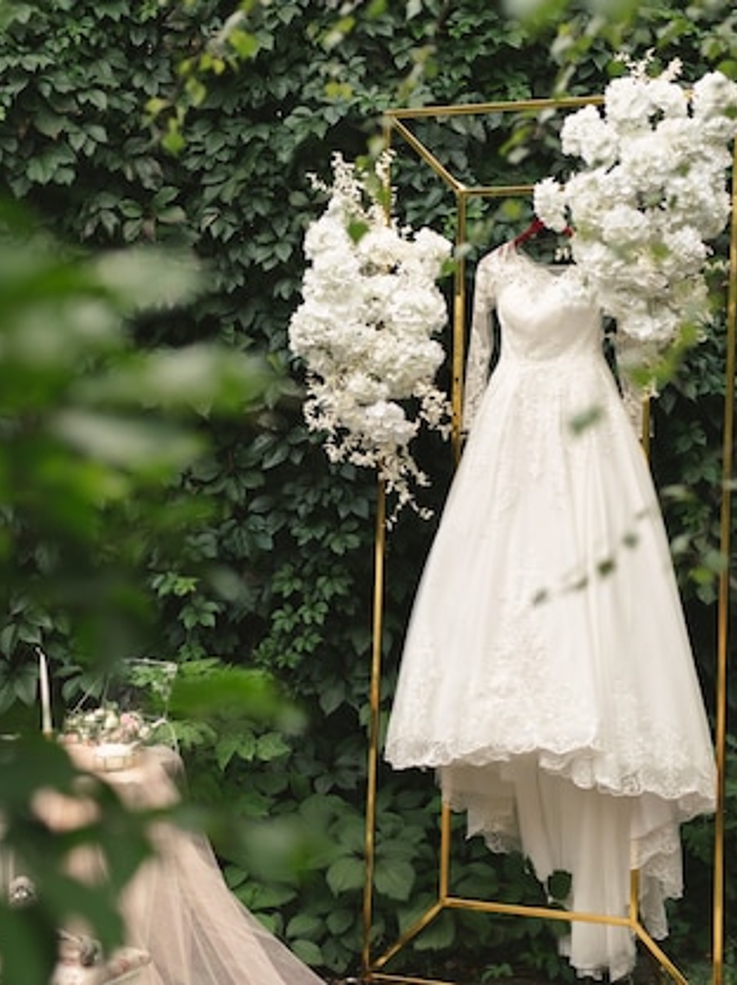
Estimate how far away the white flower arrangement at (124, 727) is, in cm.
329.1
